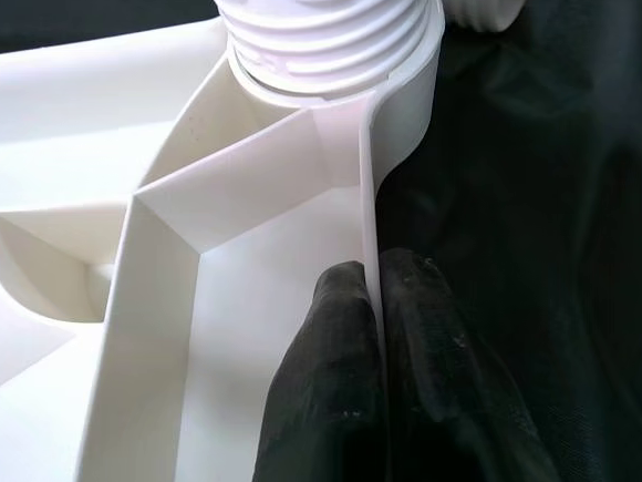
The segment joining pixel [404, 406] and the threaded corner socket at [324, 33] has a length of 8.2 cm.
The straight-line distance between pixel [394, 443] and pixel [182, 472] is 8.4 cm.
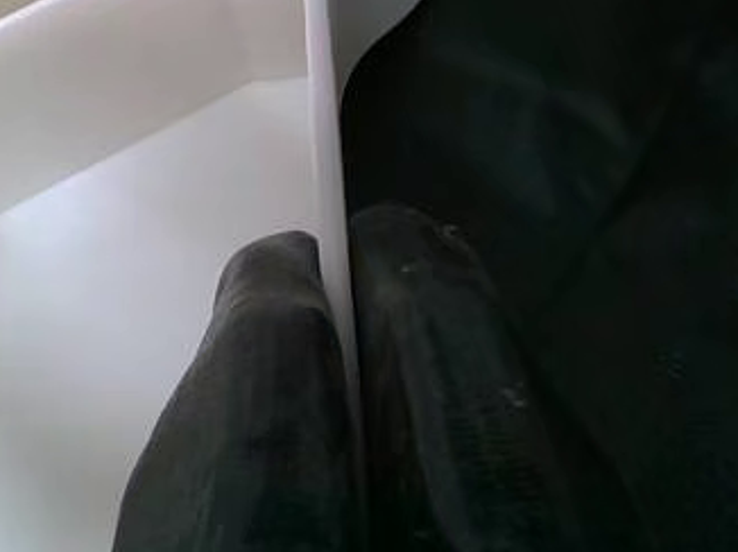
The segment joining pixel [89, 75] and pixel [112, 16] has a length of 1.1 cm.
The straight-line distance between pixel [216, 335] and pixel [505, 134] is 9.0 cm.
